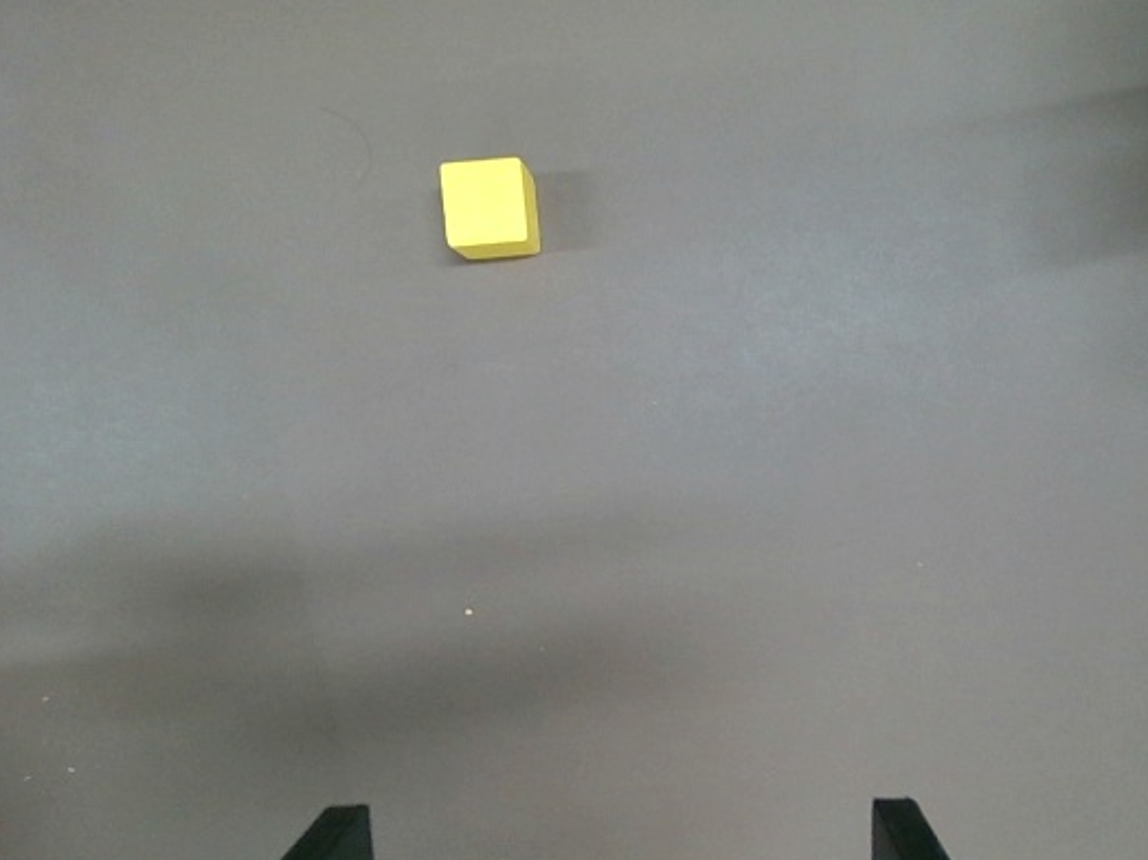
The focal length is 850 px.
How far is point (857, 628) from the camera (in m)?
0.590
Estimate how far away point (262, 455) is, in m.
0.581
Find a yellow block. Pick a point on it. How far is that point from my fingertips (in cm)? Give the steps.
Where the fingertips would meet: at (623, 817), depth ≈ 16.4 cm
Yellow block: at (490, 196), depth ≈ 50.5 cm
Ahead = object depth - fingertip depth = 50.5 - 16.4 = 34.1 cm
Right of the fingertips ≈ -10.2 cm
Down from the fingertips ≈ -24.6 cm
Total distance = √(ahead² + right² + down²) = √(34.1² + (-10.2)² + (-24.6)²) = 43.3 cm
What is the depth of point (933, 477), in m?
0.576
